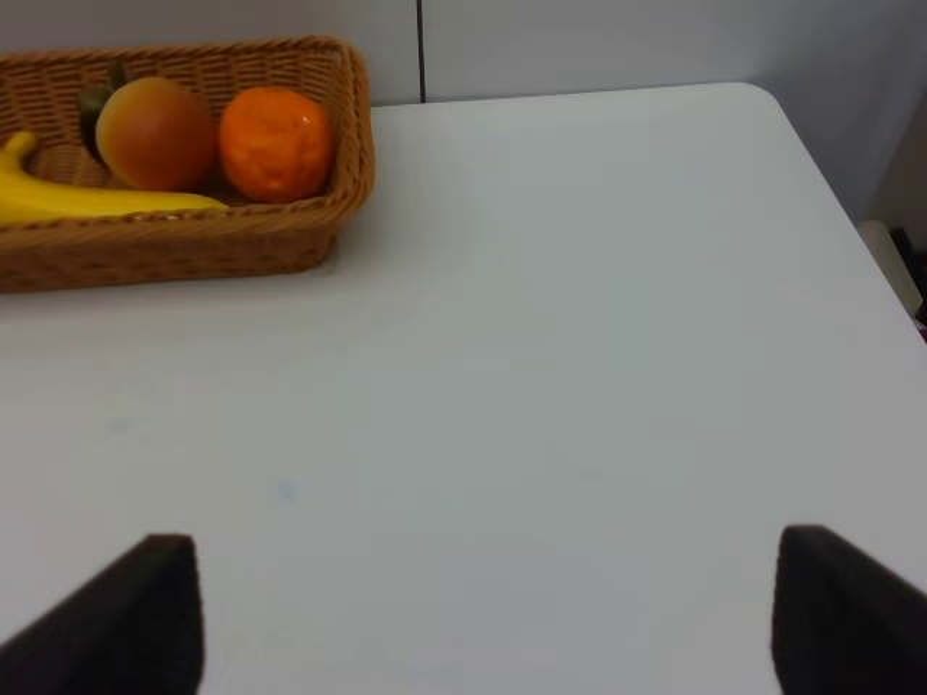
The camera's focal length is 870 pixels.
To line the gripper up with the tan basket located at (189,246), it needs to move 5.9 in to the left.
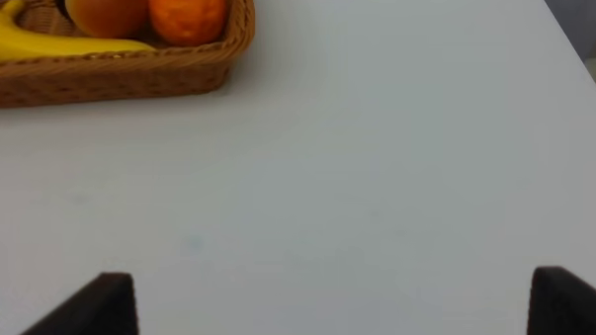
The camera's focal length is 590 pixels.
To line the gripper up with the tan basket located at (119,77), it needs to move 6.2 in to the left.
